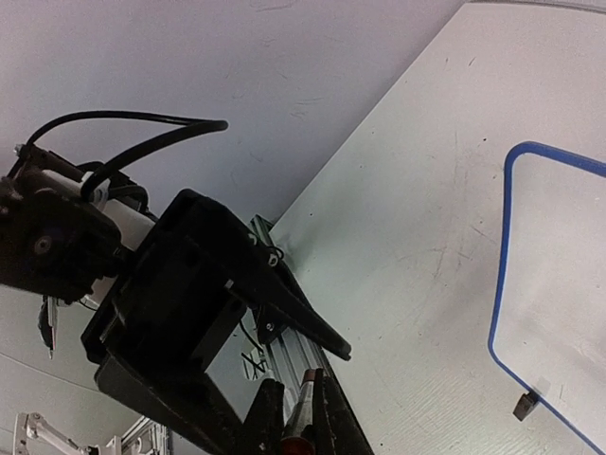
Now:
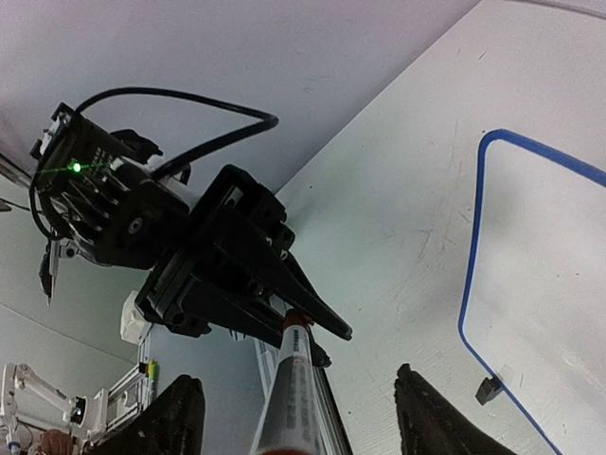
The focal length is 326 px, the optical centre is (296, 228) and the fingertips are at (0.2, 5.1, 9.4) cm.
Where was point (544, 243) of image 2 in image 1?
[579, 253]
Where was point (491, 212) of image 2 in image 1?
[520, 226]
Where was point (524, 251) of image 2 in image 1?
[556, 263]
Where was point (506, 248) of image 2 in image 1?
[536, 262]
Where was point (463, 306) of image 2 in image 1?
[493, 325]
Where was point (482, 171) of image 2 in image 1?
[510, 184]
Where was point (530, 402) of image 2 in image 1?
[571, 412]
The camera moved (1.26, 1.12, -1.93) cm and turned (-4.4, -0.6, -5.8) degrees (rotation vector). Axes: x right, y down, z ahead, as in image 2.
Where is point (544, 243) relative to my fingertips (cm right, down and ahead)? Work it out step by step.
In image 1: (579, 253)
Lens distortion: too large to triangulate
Estimated depth: about 14.8 cm
Right of the camera: about 14.1 cm
Down from the camera: about 0.9 cm
From the fingertips = (right, down, depth) - fingertips = (14.1, 0.9, 14.8) - (0.2, 5.1, 9.4) = (13.9, -4.2, 5.4) cm
Between the fingers? no
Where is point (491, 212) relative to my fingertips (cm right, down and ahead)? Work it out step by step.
In image 1: (520, 226)
Lens distortion: too large to triangulate
Estimated depth: about 18.5 cm
Right of the camera: about 12.7 cm
Down from the camera: about -1.0 cm
From the fingertips = (right, down, depth) - fingertips = (12.7, -1.0, 18.5) - (0.2, 5.1, 9.4) = (12.5, -6.1, 9.1) cm
Between the fingers? no
